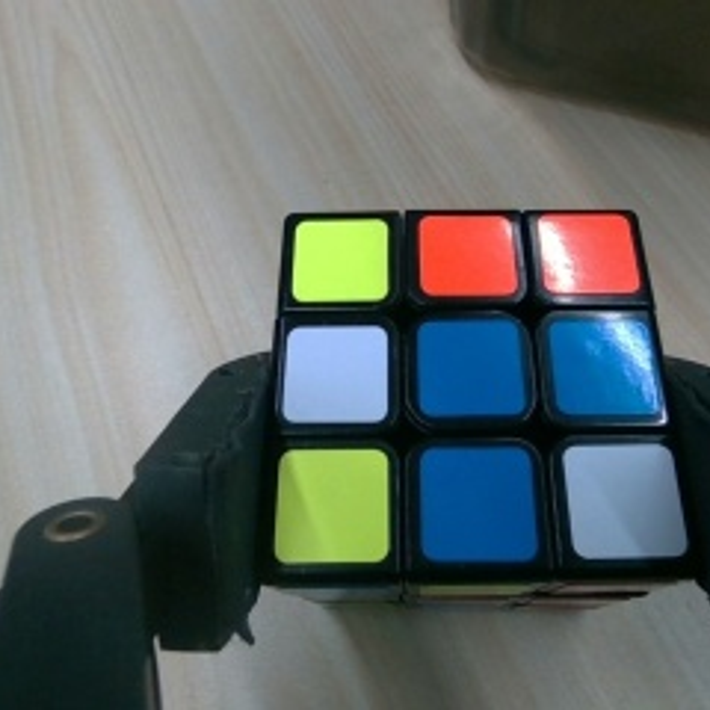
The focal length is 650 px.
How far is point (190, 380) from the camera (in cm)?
15.2
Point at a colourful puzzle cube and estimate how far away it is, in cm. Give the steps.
Position in the image: (471, 486)
Endpoints: (273, 408), (667, 408)
Size in the image = 667 - 273 = 394 px
Physical size ≈ 4.8 cm
Distance from the camera = focal length × physical size / size in the image = 650 × 4.8 / 394 = 7.9 cm
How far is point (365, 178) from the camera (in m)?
0.176
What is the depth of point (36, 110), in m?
0.190
